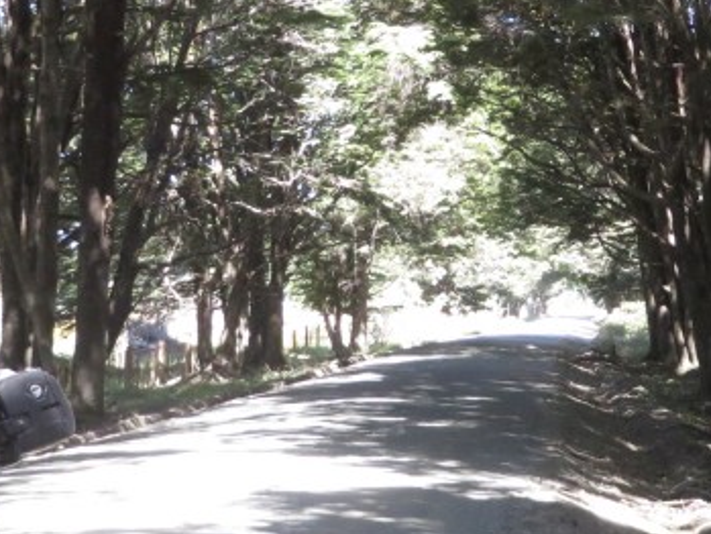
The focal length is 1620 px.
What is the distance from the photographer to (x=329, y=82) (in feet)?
108

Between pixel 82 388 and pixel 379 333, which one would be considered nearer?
pixel 82 388

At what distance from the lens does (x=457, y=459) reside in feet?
54.9

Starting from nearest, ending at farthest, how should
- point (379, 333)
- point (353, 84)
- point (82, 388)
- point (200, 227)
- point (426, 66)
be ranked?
point (82, 388)
point (426, 66)
point (353, 84)
point (200, 227)
point (379, 333)

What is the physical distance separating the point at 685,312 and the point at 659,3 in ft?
51.4

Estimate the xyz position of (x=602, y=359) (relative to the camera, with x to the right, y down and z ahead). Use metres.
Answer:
(7.61, 2.86, 49.49)

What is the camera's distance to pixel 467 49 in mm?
25650

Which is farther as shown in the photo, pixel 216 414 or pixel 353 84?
pixel 353 84

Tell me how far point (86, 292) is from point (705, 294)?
10.8 metres

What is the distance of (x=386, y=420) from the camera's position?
20964 mm

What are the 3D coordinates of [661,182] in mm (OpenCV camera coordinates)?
(5818, -1609, 30451)

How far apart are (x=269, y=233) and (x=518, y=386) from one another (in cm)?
1007

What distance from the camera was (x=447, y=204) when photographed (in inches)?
1621

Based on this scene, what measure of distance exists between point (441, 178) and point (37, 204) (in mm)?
15179

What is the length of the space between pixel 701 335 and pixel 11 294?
12.1m

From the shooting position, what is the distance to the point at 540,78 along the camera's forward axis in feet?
94.2

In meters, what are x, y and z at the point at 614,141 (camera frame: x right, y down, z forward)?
(5.25, -2.54, 32.48)

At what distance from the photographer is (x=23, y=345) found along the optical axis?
24720 mm

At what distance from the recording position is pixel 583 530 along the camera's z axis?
12738 millimetres

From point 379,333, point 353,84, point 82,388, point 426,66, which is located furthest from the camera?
point 379,333

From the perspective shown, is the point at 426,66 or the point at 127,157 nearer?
the point at 426,66

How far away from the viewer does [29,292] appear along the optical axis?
22944 mm

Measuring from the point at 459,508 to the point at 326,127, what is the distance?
75.3 feet
